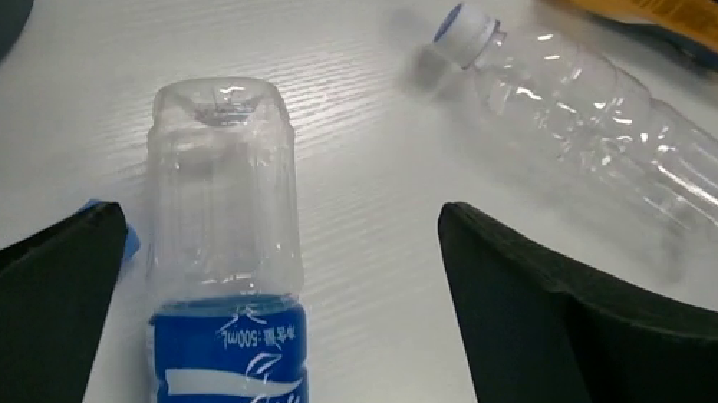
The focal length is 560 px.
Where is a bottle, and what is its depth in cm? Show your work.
Position in the image: (544, 86)
Endpoints: (577, 168), (630, 76)
Span in the image = √((630 - 577)² + (168 - 76)²) = 106 px
True span ≈ 6.5 cm
Depth = focal length × true span / span in the image = 560 × 6.5 / 106 = 34.3 cm
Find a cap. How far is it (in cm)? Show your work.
Position in the image: (467, 29)
Endpoints: (448, 59), (479, 10)
Span in the image = √((479 - 448)² + (59 - 10)²) = 58 px
True span ≈ 3.1 cm
Depth = focal length × true span / span in the image = 560 × 3.1 / 58 = 29.9 cm
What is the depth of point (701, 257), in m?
0.35
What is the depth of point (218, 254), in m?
0.23
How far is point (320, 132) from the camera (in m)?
0.30
